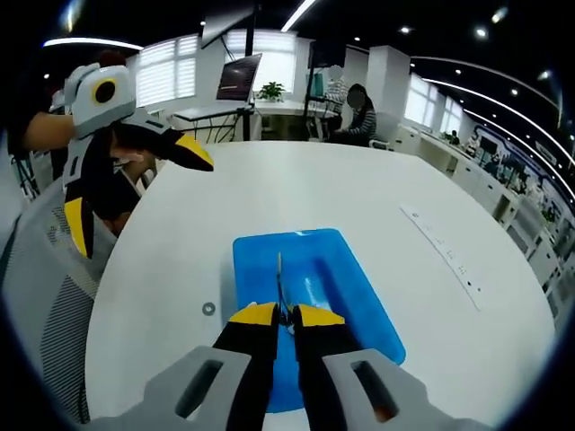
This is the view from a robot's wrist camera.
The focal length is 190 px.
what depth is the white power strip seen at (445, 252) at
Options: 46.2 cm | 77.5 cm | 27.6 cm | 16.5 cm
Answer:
27.6 cm
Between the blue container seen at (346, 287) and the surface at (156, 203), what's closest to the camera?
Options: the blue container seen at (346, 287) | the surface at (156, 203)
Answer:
the blue container seen at (346, 287)
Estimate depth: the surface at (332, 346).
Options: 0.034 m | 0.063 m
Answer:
0.063 m
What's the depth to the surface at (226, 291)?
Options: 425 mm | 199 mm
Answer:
199 mm
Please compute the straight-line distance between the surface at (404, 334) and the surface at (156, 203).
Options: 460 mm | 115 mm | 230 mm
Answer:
460 mm
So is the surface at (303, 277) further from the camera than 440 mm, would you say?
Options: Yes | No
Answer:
No
